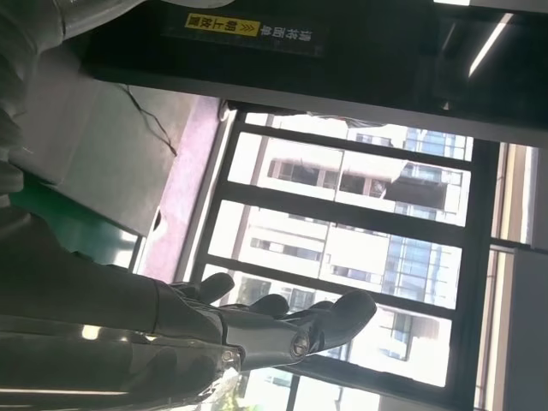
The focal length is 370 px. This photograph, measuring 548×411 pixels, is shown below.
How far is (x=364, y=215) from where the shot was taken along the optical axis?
2673mm

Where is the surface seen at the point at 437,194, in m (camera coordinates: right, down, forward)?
(1.180, -0.076, 2.640)

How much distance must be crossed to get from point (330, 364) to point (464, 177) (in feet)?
5.304

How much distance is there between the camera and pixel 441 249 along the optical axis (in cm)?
251.6

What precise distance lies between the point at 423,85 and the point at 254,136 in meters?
2.680

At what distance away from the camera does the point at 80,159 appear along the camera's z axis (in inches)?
20.26

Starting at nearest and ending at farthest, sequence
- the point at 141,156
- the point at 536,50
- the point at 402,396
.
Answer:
the point at 536,50 < the point at 141,156 < the point at 402,396

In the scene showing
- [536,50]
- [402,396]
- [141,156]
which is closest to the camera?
[536,50]

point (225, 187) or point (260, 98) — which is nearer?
point (260, 98)

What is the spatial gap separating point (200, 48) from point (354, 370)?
7.679ft

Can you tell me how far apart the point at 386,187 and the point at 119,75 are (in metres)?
2.473

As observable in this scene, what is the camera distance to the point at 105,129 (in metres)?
0.558

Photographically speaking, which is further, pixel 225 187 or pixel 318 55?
pixel 225 187

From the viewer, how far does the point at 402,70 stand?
40.4cm

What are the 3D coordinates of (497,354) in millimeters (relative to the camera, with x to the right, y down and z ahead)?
(1382, 921, 2244)

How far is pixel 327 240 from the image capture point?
2.661 meters

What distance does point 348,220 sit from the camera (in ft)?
8.783

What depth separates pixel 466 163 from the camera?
2682 mm

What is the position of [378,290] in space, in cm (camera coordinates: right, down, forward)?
(71.5, 58.0, 249.5)

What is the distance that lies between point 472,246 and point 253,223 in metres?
1.538

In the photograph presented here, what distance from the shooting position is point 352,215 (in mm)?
2686

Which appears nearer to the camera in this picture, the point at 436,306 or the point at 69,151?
the point at 69,151

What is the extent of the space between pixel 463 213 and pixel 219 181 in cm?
181.3
